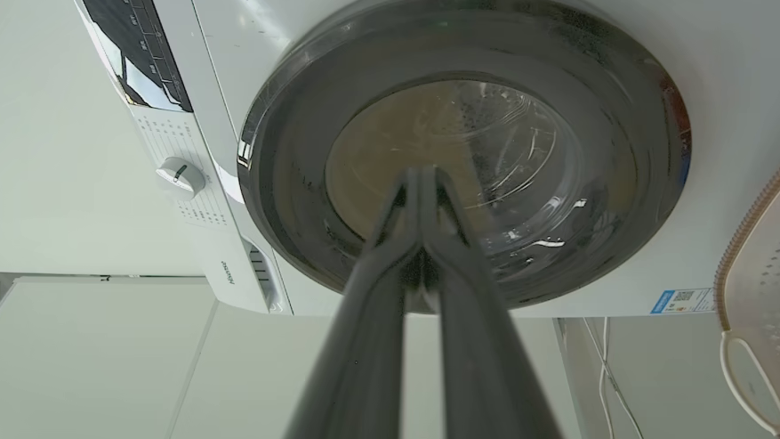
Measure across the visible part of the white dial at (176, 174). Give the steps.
True span ~ 5.2 cm
Opposite edges: (164, 162), (195, 193)
Span in the image = sqrt((195 - 164)**2 + (193 - 162)**2) = 44 px
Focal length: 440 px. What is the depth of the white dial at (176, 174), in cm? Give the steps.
Depth = focal length * true span / span in the image = 440 * 5.2 / 44 = 52.0 cm
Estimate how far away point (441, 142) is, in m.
0.537
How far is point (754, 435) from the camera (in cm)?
66.4
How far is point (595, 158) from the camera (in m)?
0.469
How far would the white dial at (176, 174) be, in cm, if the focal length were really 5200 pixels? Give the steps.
Depth = focal length * true span / span in the image = 5200 * 5.2 / 44 = 614.5 cm
